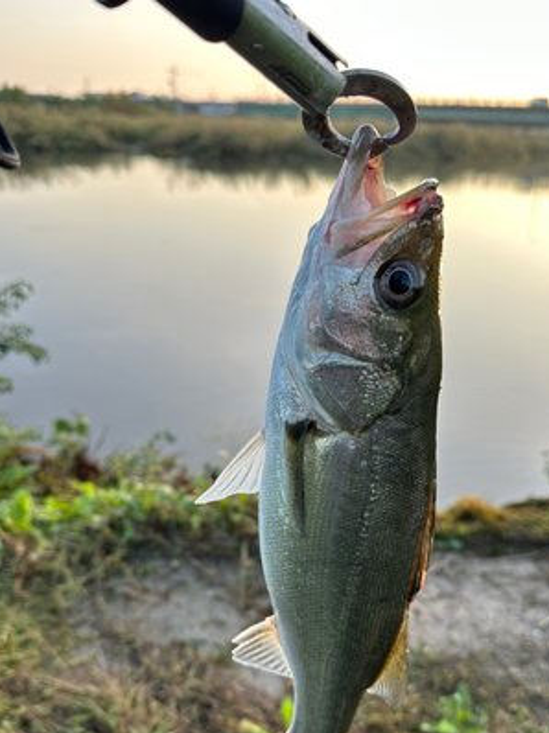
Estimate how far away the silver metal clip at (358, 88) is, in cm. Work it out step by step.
Opposite edges: (301, 113), (416, 113)
Physical size ≈ 3.8 cm
Size in pixels = 416 − 301 = 115 px
Focal length ≈ 690 px
Distance from the camera = focal length × physical size / size in pixels = 690 × 3.8 / 115 = 22.8 cm
